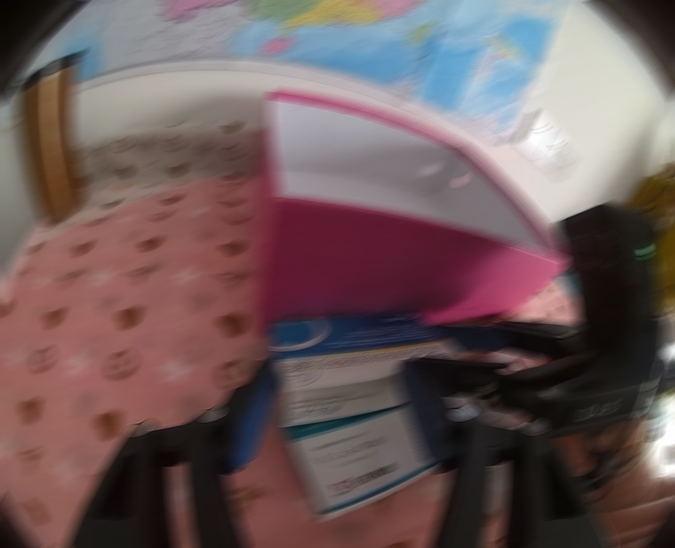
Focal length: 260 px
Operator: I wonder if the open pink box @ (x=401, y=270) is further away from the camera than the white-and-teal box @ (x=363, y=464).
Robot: yes
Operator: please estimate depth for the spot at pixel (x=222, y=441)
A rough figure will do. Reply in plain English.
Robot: The z-distance from the camera to the spot at pixel (x=222, y=441) is 0.06 m.
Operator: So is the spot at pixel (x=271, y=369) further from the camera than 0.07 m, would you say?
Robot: yes
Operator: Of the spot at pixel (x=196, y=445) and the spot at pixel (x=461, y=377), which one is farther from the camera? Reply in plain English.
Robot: Of the spot at pixel (x=461, y=377) and the spot at pixel (x=196, y=445), the more remote from the camera is the spot at pixel (x=461, y=377).
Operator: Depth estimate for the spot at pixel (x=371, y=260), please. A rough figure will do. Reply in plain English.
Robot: The spot at pixel (x=371, y=260) is at a depth of 0.12 m.
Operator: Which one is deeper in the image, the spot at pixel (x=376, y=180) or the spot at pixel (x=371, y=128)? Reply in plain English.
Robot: Looking at the spot at pixel (x=371, y=128) and the spot at pixel (x=376, y=180), the one further back is the spot at pixel (x=376, y=180).
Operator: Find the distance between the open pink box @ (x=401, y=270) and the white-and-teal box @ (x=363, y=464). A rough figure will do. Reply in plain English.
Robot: The estimated distance from the white-and-teal box @ (x=363, y=464) to the open pink box @ (x=401, y=270) is 0.10 m.
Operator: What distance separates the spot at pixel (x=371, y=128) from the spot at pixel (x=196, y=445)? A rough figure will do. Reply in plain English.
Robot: A string stretched from the spot at pixel (x=371, y=128) to the spot at pixel (x=196, y=445) would measure 0.35 m.
